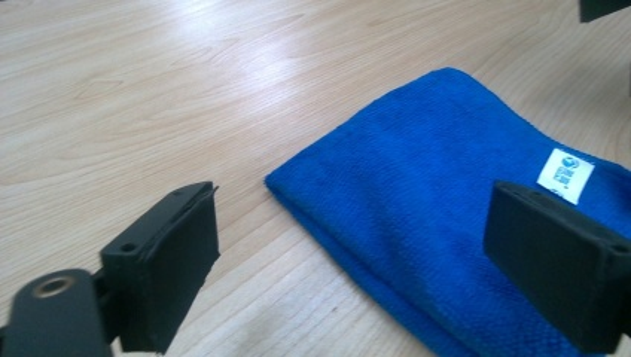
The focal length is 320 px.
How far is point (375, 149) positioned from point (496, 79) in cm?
14.9

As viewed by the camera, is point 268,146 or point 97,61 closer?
point 268,146

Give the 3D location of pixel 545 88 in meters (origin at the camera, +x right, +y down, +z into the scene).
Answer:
(0.178, -0.070, 0.249)

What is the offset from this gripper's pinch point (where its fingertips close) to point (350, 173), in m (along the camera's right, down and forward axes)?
(0.008, -0.010, 0.051)

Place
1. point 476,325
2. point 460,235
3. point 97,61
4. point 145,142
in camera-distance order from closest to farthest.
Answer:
point 476,325 → point 460,235 → point 145,142 → point 97,61

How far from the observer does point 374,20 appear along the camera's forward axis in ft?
1.00

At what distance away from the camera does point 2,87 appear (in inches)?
8.87

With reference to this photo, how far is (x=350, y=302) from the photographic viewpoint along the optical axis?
0.474ft

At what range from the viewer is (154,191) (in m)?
0.18

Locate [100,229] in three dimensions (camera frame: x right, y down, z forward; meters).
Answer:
(-0.109, 0.026, 0.162)

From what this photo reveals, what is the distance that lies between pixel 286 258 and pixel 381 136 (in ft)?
0.28

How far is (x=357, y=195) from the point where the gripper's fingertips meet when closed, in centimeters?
4.6

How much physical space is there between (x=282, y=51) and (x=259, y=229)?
165 millimetres

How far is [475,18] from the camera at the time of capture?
314 millimetres

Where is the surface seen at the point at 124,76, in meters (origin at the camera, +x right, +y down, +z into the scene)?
(-0.142, -0.076, 0.237)

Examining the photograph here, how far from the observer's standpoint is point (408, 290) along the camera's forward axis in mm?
135

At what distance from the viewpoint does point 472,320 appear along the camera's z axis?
0.410ft

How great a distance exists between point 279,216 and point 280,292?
0.04 metres

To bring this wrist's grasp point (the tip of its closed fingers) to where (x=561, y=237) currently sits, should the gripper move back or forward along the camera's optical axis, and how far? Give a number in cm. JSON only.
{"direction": "back", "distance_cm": 4.5}

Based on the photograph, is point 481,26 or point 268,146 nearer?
point 268,146

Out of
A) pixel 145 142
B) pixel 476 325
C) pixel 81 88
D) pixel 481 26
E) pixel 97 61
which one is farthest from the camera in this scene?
pixel 481 26

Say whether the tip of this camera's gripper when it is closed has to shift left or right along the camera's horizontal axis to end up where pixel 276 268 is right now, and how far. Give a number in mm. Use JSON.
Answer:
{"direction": "left", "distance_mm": 28}

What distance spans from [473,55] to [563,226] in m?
0.25

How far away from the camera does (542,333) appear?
4.10 inches

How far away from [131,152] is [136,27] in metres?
0.15

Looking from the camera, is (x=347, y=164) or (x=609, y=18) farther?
(x=609, y=18)

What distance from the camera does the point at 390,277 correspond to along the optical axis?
0.14 m
